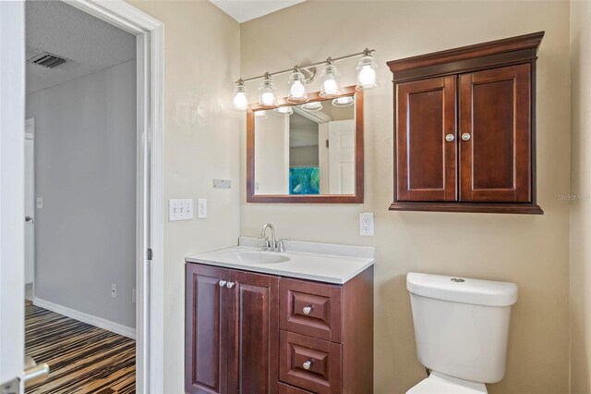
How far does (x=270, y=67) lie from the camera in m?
2.25

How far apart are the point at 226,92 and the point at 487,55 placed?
1553 mm

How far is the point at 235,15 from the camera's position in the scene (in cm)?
227

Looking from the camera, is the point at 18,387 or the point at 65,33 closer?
the point at 18,387

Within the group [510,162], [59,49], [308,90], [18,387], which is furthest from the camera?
[59,49]

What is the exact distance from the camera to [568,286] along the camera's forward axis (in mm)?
1450

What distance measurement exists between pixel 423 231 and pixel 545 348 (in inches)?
29.0

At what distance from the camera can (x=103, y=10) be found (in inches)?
58.5

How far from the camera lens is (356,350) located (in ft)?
5.25

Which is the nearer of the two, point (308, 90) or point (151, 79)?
point (151, 79)

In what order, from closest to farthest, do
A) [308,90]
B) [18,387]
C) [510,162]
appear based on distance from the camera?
[18,387] < [510,162] < [308,90]

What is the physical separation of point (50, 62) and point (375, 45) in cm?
278

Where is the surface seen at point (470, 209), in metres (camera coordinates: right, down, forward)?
(0.80, 0.06, 1.47)

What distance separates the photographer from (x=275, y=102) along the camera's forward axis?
2193 millimetres

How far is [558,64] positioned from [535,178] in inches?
22.5

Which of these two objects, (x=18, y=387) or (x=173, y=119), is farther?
(x=173, y=119)

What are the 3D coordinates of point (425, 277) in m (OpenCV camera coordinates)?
(0.64, 0.40, 1.60)

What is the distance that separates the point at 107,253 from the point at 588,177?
11.1ft

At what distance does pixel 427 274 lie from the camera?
1.70 m

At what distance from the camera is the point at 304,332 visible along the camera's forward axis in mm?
1522

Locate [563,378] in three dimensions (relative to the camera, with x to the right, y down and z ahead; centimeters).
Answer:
(121, 82, 146)

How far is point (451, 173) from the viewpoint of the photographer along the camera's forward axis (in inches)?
58.9

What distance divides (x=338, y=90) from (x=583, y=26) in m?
1.10
